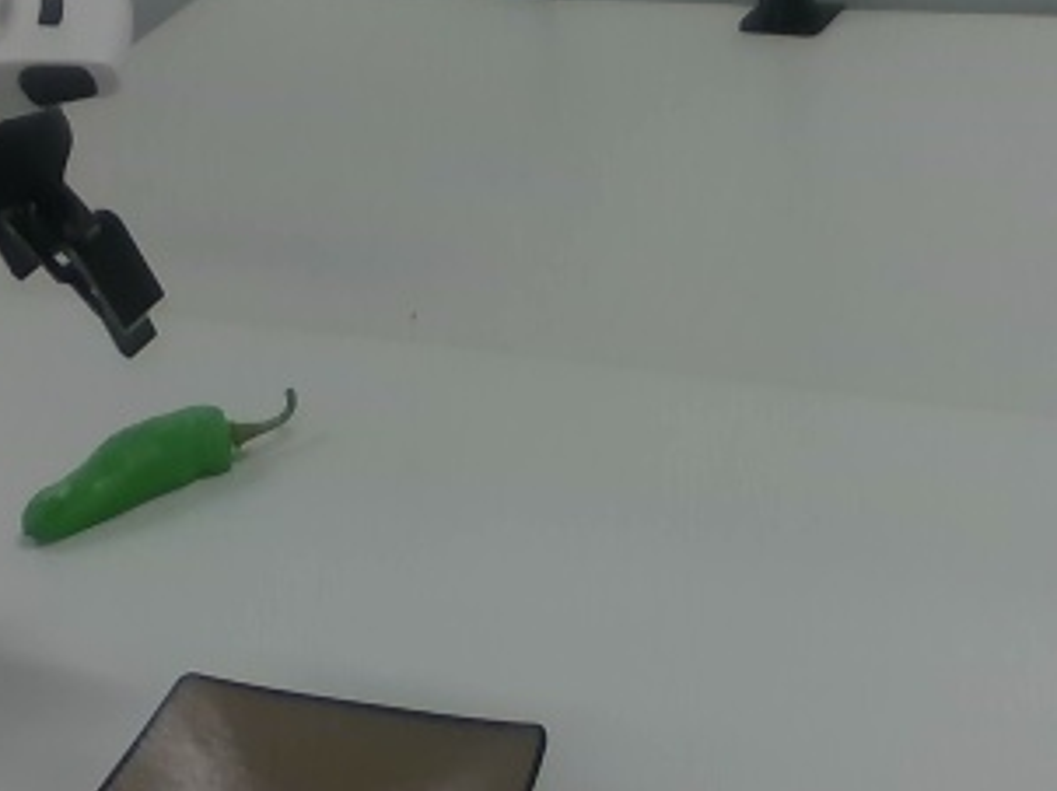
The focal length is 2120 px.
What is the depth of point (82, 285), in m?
1.051
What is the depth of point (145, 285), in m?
1.043
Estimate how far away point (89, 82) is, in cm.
95.0
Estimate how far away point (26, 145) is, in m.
0.991
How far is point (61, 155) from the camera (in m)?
1.015
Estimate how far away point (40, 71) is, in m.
0.942
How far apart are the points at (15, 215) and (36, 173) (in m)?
0.043
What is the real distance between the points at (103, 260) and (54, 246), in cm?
3.9
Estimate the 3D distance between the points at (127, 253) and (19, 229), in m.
0.058
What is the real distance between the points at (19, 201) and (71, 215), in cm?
2.7
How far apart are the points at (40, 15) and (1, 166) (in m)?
0.078
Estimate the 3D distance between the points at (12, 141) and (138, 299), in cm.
10.4
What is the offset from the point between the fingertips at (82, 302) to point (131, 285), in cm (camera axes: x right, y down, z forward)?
3.9, -0.3, -7.2
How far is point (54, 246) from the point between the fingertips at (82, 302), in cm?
8.4
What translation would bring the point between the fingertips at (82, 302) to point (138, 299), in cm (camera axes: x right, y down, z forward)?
4.3, 0.4, -7.8
